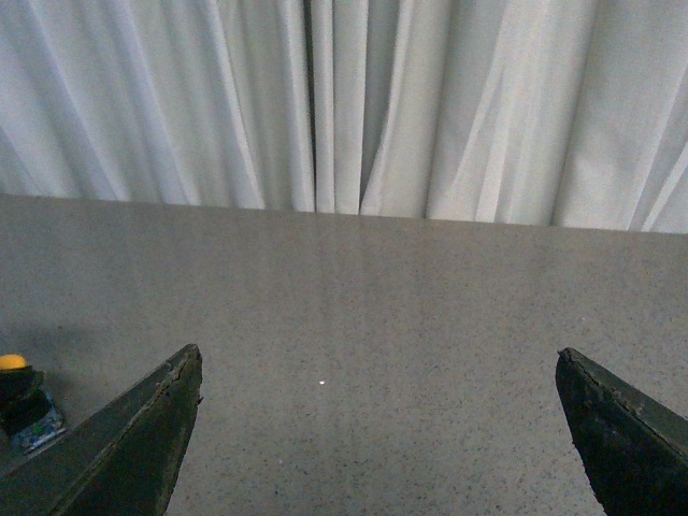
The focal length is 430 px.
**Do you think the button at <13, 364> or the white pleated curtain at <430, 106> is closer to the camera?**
the button

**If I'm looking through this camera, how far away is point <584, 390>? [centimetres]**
8.8 cm

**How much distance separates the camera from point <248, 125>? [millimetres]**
646 mm

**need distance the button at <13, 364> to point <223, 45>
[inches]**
17.9 in

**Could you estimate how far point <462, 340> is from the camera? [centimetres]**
43.3 cm

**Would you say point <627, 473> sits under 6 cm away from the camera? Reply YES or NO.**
NO

